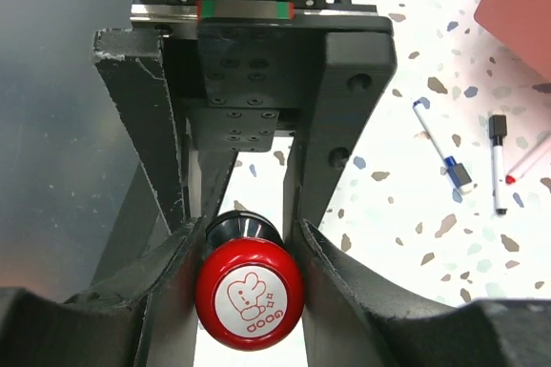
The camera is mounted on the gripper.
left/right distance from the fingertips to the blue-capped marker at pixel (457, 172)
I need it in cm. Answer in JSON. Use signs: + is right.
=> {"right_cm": 20.9}
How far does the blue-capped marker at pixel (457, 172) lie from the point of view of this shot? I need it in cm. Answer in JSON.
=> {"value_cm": 38.0}
